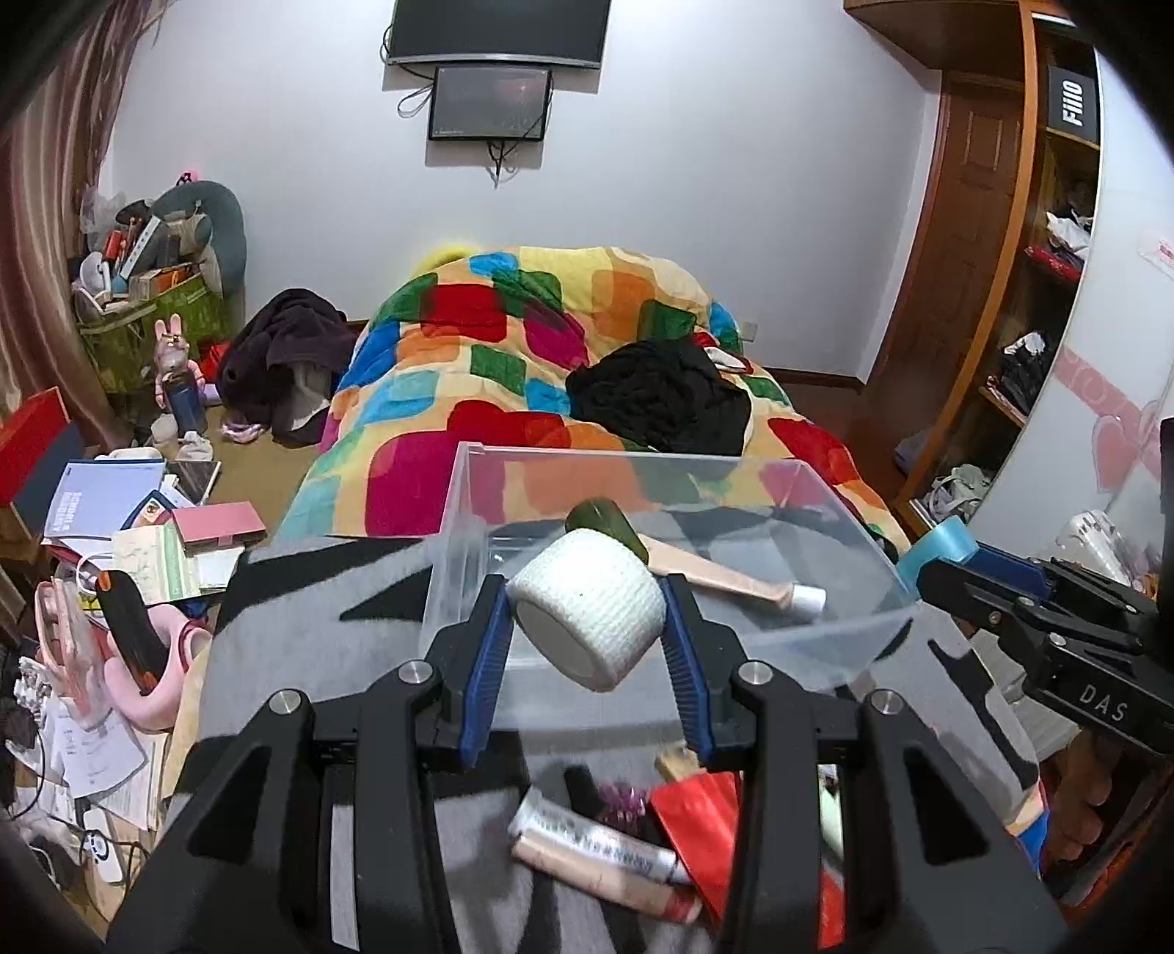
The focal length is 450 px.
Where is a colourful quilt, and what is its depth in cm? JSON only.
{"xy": [514, 353], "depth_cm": 75.9}
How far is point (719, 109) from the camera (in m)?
1.274
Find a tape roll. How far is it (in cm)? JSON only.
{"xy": [943, 544], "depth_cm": 13.8}
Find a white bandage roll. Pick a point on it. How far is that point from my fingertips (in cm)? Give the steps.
Where the fingertips would meet: pixel (586, 590), depth: about 13.1 cm
White bandage roll: pixel (588, 613), depth: about 9.3 cm
Ahead = object depth - fingertip depth = 9.3 - 13.1 = -3.8 cm
Right of the fingertips: about 0.0 cm
Down from the fingertips: about -0.5 cm
Total distance = sqrt(ahead^2 + right^2 + down^2) = sqrt((-3.8)^2 + 0.0^2 + (-0.5)^2) = 3.8 cm
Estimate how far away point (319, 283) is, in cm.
140.6
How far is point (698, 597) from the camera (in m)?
0.290
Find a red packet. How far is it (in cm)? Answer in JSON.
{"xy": [698, 815], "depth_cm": 15.2}
